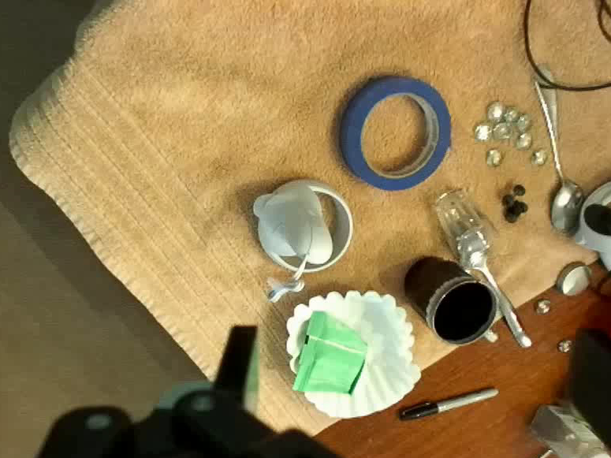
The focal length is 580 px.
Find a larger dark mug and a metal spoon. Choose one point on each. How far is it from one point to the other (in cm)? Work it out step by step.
Larger dark mug: pixel (453, 300), depth ≈ 61.0 cm
Metal spoon: pixel (566, 207), depth ≈ 65.8 cm
Difference across the image ≈ 17.6 cm
Depth difference = 65.8 - 61.0 = 4.8 cm
Distance = √(difference across the image² + depth difference²) = √(17.6² + 4.8²) = 18.2 cm
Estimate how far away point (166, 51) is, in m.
0.491
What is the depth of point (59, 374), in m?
1.433
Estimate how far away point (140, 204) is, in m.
0.546
